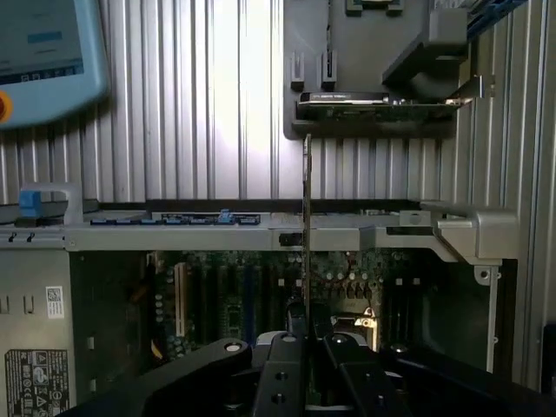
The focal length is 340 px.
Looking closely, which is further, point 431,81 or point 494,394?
point 431,81

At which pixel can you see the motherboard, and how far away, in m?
[227,296], 0.413 m

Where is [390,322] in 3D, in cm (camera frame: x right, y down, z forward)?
(13.6, 13.3, 40.9)

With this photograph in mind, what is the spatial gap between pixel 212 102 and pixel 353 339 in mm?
363

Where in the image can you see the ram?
(307, 217)

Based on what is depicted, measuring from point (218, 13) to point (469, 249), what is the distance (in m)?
0.38

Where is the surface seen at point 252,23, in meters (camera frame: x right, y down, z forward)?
(-0.030, -0.226, 0.407)

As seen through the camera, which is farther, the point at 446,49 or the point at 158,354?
the point at 158,354

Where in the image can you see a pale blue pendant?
[44, 52]

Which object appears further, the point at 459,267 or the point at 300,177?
the point at 300,177

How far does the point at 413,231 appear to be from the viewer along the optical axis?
0.27 metres

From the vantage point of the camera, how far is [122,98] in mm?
415

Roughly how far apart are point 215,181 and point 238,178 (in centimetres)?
2.8

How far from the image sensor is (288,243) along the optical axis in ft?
0.84

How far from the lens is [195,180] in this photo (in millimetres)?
419

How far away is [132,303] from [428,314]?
33.2 centimetres

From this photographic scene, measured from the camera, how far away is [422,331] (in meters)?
0.41

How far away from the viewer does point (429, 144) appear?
1.360 feet

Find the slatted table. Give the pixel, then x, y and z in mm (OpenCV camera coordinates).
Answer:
[192, 105], at (-103, -130, 414)

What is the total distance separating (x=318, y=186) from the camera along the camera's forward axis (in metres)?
0.42

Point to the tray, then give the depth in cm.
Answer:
(347, 52), 39.8 cm

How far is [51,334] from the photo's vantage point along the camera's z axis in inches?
10.53
